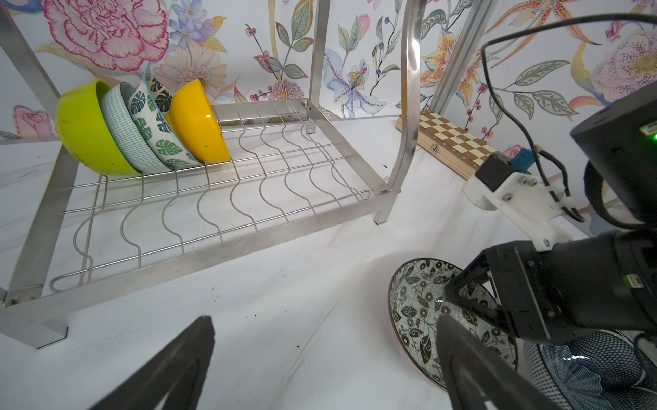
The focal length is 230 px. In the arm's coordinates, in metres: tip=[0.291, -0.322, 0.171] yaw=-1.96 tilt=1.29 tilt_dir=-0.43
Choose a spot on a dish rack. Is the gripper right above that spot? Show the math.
Dish rack: at (140, 224)
Going straight down, the gripper lands at: (297, 404)
Gap right in the image ≈ -0.218 m
Gap up in the image ≈ 0.169 m
Image right, in the arm's axes = (cos(yaw), sin(yaw)) = (cos(-1.96), sin(-1.96)) = (-0.379, -0.925)
Image up, in the arm's axes = (-sin(yaw), cos(yaw)) = (0.925, -0.379)
Move = gap right × image right + gap up × image up = -0.218 × (-0.379, -0.925) + 0.169 × (0.925, -0.379) = (0.239, 0.138) m
Target = tip + move = (0.291, -0.322) + (0.239, 0.138) = (0.530, -0.184) m
Distance to move = √(0.239² + 0.138²) = 0.276 m
Lined up (within 0.02 m)? 0.276 ≥ 0.02, so no
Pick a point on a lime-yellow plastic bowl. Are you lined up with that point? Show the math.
Lime-yellow plastic bowl: at (80, 127)
Going straight down, the gripper lands at: (297, 404)
Gap right in the image ≈ -0.253 m
Gap up in the image ≈ 0.198 m
Image right, in the arm's axes = (cos(yaw), sin(yaw)) = (cos(-1.96), sin(-1.96)) = (-0.379, -0.925)
Image up, in the arm's axes = (-sin(yaw), cos(yaw)) = (0.925, -0.379)
Move = gap right × image right + gap up × image up = -0.253 × (-0.379, -0.925) + 0.198 × (0.925, -0.379) = (0.279, 0.159) m
Target = tip + move = (0.291, -0.322) + (0.279, 0.159) = (0.570, -0.163) m
Distance to move = √(0.279² + 0.159²) = 0.321 m
Lined up (within 0.02 m)? 0.321 ≥ 0.02, so no
